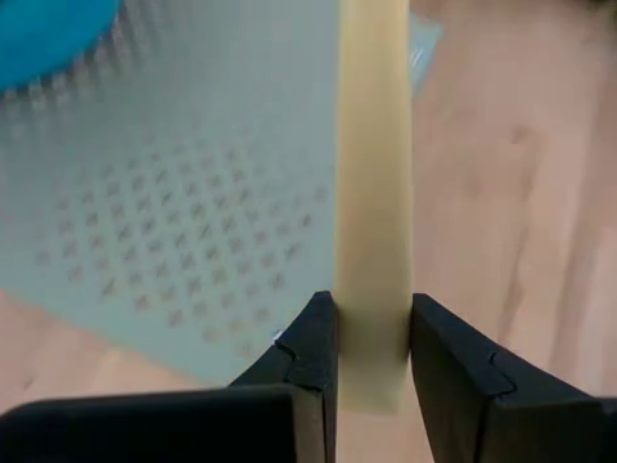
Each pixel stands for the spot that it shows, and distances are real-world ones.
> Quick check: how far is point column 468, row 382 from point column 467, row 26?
492 mm
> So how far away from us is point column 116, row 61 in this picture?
223 mm
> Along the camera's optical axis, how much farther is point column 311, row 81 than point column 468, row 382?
164 mm
